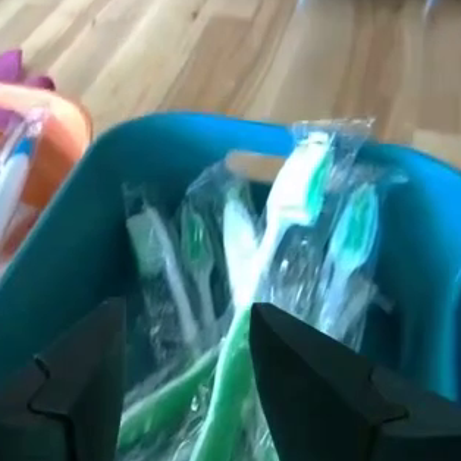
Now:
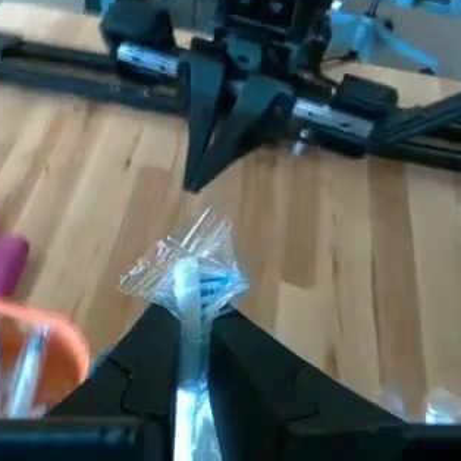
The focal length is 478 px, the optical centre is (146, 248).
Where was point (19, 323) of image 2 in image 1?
[8, 112]
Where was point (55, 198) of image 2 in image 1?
[98, 49]
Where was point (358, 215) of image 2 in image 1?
out of view
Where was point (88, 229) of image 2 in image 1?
[137, 76]
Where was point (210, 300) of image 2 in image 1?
moved
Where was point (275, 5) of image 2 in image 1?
out of view
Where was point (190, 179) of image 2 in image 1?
moved
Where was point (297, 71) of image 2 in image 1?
out of view
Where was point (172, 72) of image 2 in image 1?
out of view
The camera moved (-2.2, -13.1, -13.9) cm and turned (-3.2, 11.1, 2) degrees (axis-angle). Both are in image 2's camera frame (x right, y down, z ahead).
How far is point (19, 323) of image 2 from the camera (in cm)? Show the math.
Match in image 1: (8, 112)
Lens distortion: small
With the camera's turn undone = (8, 112) rotated by (3.2, -11.1, -2) degrees = (-109, 77)
Parallax in y = 77 - 323 = -246 px
Pixels from centre = 77 - 248 = -171 px
Depth = (focal length · move down - pixels from centre · move ahead) / parallax = (478 · (-13.1) - (-171) · (-13.9)) / (-246) = (-6261.8 - 2376.9) / (-246) = -8638.7 / (-246) = 35.1 cm
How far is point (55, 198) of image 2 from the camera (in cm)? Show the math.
Match in image 1: (98, 49)
Lens distortion: small
With the camera's turn undone = (98, 49) rotated by (3.2, -11.1, -2) degrees = (-9, 11)
Parallax in y = 11 - 198 = -187 px
Pixels from centre = 11 - 248 = -237 px
Depth = (focal length · move down - pixels from centre · move ahead) / parallax = (478 · (-13.1) - (-237) · (-13.9)) / (-187) = (-6261.8 - 3294.3) / (-187) = -9556.1 / (-187) = 51.1 cm
